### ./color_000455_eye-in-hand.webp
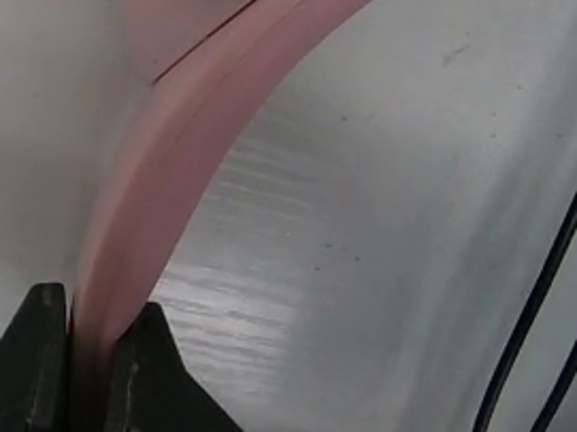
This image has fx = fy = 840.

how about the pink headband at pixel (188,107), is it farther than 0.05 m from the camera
yes
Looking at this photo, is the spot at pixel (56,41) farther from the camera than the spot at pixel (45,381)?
yes
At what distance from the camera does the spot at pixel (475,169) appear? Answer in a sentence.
Its depth is about 0.181 m.
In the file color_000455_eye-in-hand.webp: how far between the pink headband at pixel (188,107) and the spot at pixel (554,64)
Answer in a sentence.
That's roughly 0.091 m.
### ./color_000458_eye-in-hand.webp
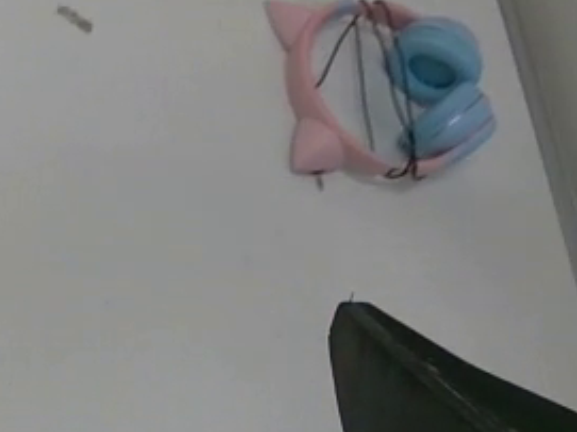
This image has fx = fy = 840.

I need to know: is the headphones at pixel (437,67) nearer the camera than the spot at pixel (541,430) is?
no
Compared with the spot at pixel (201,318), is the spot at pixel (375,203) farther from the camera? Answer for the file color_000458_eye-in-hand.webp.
yes
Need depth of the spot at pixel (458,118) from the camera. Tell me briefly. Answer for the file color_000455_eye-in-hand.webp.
Looks like 0.174 m.
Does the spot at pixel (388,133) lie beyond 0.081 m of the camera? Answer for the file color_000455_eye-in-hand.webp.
yes
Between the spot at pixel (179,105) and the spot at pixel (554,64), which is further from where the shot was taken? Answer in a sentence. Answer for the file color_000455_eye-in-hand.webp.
That would be the spot at pixel (554,64).
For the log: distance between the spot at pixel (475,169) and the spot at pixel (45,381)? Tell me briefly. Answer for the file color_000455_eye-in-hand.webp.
~0.113 m
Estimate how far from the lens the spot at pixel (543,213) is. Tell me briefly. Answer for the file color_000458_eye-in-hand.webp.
0.926 m from the camera.
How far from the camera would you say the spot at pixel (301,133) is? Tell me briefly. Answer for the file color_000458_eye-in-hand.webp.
Roughly 0.738 m from the viewpoint.
